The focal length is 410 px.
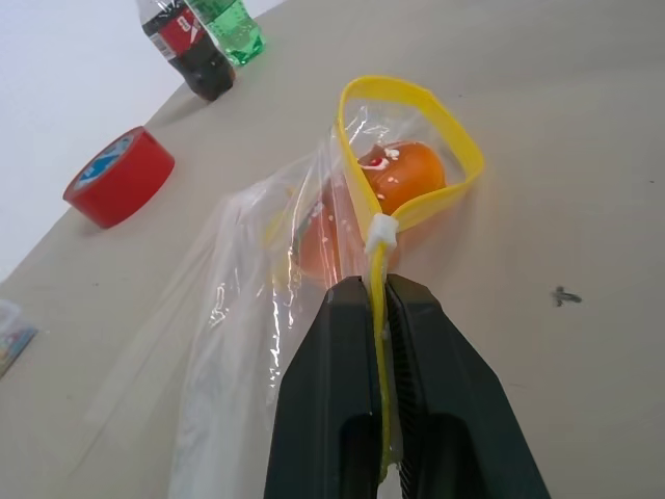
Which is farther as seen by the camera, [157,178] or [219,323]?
[157,178]

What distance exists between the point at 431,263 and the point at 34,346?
1.113 ft

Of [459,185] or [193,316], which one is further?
[193,316]

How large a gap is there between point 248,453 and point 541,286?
123 mm

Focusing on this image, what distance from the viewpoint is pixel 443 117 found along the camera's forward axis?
188 millimetres

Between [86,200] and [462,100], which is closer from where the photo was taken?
[462,100]

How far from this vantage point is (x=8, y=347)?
1.084 ft

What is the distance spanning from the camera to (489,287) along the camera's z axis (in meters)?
0.15

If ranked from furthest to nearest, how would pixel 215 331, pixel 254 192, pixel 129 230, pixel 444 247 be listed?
1. pixel 129 230
2. pixel 254 192
3. pixel 215 331
4. pixel 444 247

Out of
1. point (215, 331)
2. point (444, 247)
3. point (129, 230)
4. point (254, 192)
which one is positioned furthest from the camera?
point (129, 230)

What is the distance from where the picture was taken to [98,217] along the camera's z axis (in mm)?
417

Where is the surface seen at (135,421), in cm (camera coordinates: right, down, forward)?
(-10.0, 8.6, 20.5)

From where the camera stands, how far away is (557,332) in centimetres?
12.5

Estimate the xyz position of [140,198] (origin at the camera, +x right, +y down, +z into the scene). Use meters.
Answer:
(-0.197, -0.055, 0.417)

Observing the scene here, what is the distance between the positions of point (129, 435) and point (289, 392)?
0.584ft

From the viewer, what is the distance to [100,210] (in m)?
0.41

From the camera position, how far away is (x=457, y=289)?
154mm

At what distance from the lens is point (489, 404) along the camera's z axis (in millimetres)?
63

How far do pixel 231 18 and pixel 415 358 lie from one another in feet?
1.86

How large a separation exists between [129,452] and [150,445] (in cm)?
1.4

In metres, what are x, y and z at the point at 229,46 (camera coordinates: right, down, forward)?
(-0.139, -0.276, 0.542)

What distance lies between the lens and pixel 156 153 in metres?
0.43
